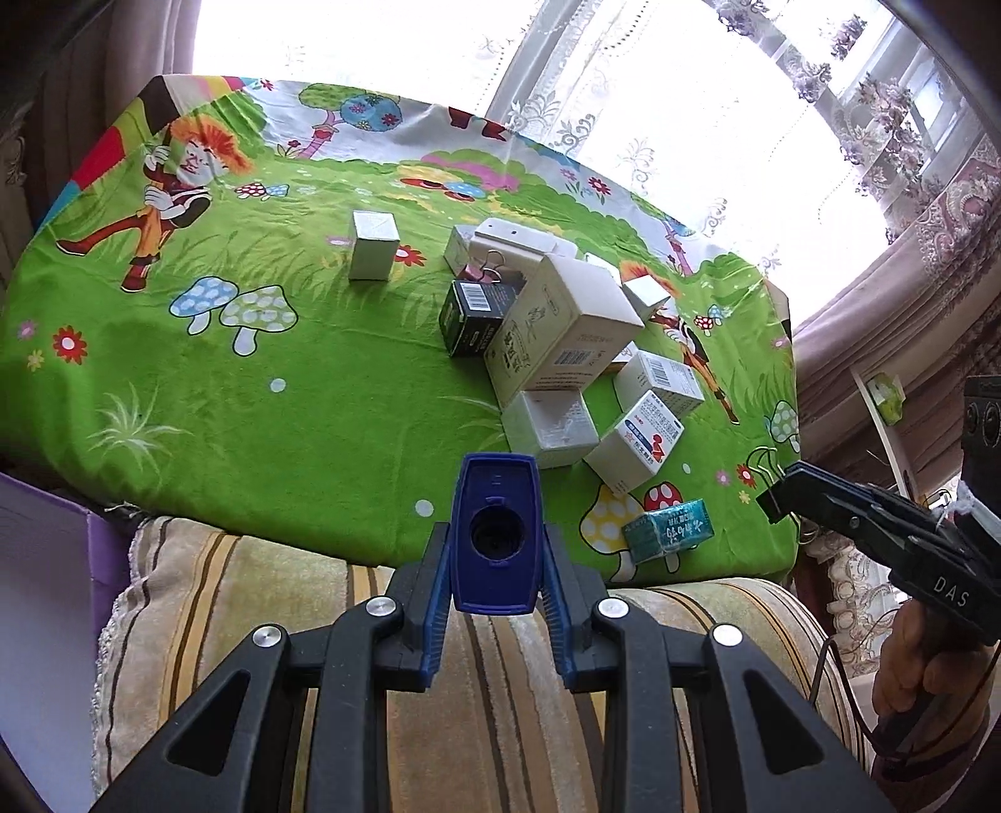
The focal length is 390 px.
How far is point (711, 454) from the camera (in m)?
0.331
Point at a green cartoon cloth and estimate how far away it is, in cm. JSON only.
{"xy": [196, 359], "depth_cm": 18.3}
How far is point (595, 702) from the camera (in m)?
0.121
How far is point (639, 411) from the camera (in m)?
0.251
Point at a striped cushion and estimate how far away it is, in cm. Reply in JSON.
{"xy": [498, 738], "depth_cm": 9.7}
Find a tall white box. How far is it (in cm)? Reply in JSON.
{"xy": [571, 320], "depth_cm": 18.4}
